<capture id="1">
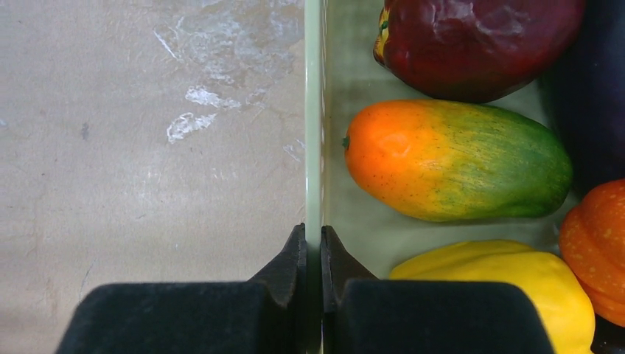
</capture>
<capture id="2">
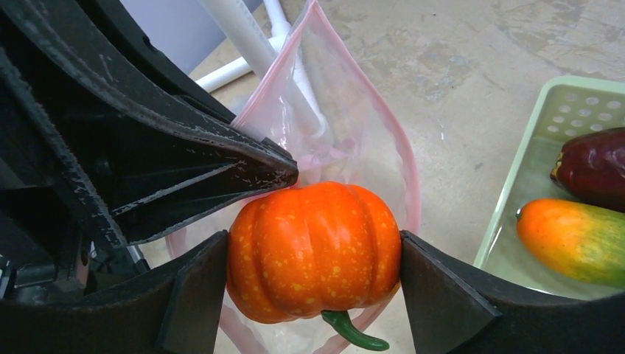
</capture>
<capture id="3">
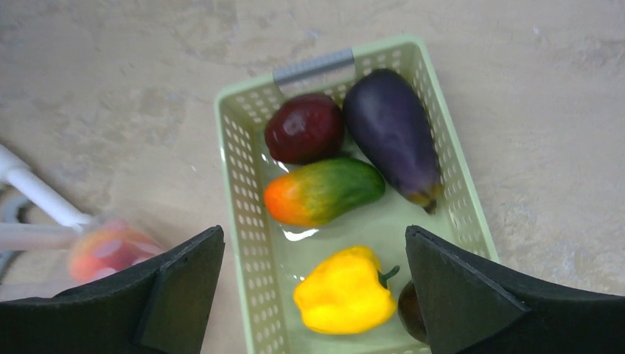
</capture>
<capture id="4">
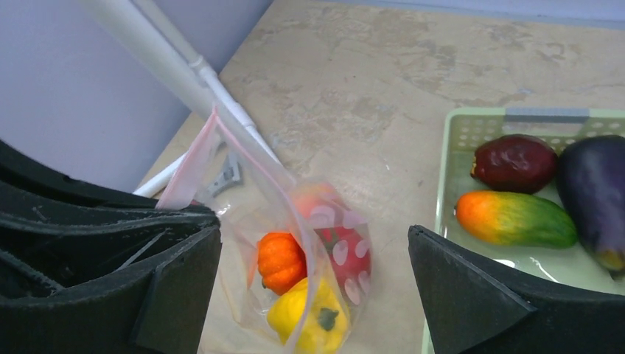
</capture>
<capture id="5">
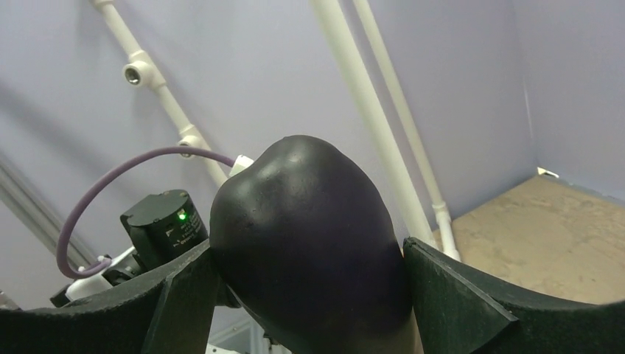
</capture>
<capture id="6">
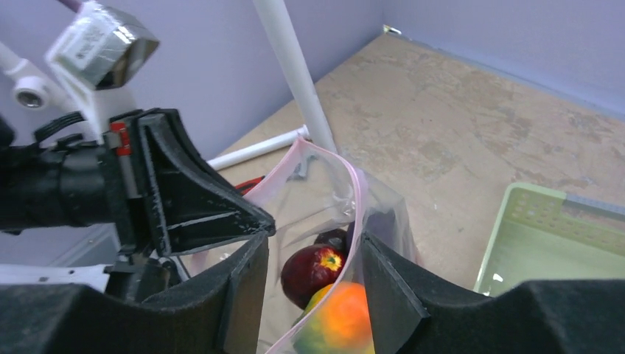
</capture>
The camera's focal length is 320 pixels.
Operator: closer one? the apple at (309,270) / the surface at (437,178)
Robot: The apple at (309,270).
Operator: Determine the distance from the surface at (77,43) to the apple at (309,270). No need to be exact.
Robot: 26 cm.
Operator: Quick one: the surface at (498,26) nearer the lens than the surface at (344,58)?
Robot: Yes.
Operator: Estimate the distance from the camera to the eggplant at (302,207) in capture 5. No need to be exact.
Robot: 11 cm.
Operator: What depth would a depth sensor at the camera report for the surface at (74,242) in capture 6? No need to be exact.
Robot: 65 cm.
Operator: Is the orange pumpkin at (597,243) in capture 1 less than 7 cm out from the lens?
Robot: No.
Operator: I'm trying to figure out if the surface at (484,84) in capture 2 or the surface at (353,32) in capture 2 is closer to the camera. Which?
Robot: The surface at (484,84) in capture 2.
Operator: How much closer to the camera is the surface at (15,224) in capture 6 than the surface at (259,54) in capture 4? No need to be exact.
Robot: 46 cm.
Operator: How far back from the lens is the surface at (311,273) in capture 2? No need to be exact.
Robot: 11 cm.
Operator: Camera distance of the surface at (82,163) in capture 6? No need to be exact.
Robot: 21 cm.
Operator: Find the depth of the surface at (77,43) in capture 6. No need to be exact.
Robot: 17 cm.
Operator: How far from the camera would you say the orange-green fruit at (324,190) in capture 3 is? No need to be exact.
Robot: 30 cm.
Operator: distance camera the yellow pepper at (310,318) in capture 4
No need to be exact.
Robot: 29 cm.
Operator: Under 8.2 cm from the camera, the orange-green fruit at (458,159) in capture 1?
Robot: No.
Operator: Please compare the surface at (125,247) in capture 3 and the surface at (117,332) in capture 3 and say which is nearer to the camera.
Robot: The surface at (117,332) in capture 3.
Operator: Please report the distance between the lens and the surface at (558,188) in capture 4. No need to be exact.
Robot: 36 cm.
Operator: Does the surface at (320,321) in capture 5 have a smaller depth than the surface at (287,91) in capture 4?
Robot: Yes.
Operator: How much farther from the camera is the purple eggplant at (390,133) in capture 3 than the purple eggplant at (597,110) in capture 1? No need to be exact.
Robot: 14 cm.
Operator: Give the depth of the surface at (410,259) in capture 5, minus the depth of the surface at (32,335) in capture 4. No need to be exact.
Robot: 7 cm.
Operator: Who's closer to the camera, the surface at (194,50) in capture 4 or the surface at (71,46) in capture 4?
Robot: The surface at (71,46) in capture 4.
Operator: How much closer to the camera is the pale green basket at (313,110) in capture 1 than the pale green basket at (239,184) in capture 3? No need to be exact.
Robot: 20 cm.
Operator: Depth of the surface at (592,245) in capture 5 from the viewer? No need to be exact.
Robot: 57 cm.
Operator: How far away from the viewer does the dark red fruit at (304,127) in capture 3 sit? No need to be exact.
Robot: 31 cm.
